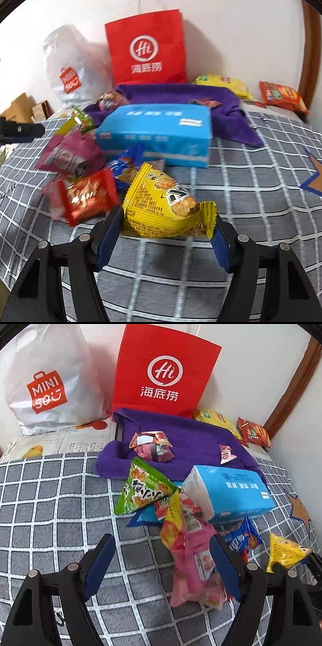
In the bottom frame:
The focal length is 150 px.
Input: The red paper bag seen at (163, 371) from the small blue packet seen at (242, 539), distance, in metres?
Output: 0.378 m
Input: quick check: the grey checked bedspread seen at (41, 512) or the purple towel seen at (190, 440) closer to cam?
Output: The grey checked bedspread
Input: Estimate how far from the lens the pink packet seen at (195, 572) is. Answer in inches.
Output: 4.7 in
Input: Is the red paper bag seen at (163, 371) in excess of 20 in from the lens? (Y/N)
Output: N
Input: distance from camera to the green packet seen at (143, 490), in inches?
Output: 7.1 in
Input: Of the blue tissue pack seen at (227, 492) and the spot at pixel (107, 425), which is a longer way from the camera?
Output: The spot at pixel (107, 425)
